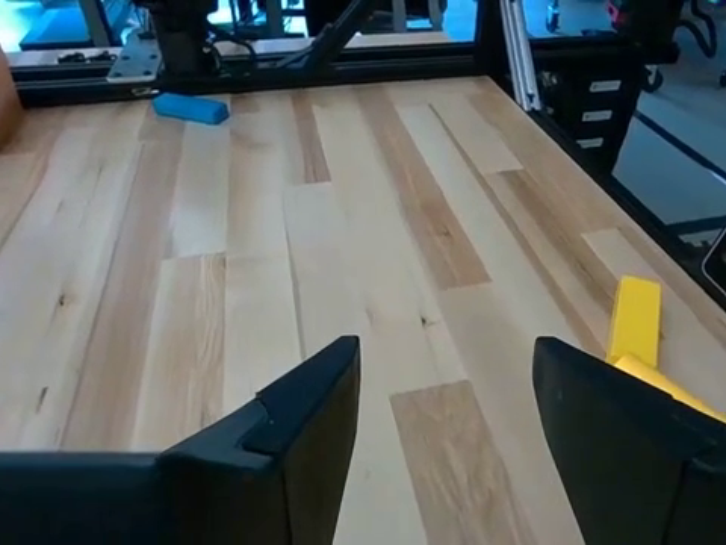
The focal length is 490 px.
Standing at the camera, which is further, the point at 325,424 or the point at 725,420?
the point at 725,420

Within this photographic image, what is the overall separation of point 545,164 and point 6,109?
1.699ft

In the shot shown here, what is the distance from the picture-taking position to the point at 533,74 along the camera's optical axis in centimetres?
53.9

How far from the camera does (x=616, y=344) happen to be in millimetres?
267

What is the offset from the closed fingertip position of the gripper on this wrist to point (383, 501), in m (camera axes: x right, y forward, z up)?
(-0.010, 0.114, -0.085)

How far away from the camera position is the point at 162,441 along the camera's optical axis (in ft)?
0.82

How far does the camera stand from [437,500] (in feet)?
0.73

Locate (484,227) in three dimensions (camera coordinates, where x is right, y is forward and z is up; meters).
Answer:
(0.095, 0.377, 0.035)

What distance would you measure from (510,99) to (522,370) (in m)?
0.39

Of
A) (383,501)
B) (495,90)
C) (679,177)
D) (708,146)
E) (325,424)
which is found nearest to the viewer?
(325,424)

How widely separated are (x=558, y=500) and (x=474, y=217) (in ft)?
0.74

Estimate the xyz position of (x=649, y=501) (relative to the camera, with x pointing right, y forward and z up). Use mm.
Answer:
(38, 62, -31)

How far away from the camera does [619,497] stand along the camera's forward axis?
2.71 inches

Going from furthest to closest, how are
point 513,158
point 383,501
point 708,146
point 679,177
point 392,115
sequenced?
point 708,146, point 679,177, point 392,115, point 513,158, point 383,501

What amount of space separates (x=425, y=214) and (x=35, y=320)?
273 mm

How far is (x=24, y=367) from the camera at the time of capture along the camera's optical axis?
11.37 inches

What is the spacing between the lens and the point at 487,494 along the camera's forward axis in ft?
0.73

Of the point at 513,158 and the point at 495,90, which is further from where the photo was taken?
the point at 495,90

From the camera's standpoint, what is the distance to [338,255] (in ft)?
1.17

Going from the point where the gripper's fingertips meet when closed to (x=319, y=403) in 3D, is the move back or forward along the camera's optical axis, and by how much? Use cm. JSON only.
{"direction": "back", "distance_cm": 3.4}

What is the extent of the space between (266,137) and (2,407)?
31.7 cm

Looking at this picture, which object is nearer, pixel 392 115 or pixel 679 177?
pixel 392 115

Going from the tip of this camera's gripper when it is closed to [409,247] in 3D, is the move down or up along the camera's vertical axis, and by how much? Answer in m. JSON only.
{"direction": "up", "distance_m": 0.038}

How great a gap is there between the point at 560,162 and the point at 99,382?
1.331 ft

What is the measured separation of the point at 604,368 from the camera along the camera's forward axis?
84mm

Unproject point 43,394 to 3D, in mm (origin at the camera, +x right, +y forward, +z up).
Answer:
(-170, 274, -65)

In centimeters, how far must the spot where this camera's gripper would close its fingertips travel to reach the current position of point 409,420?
15.6
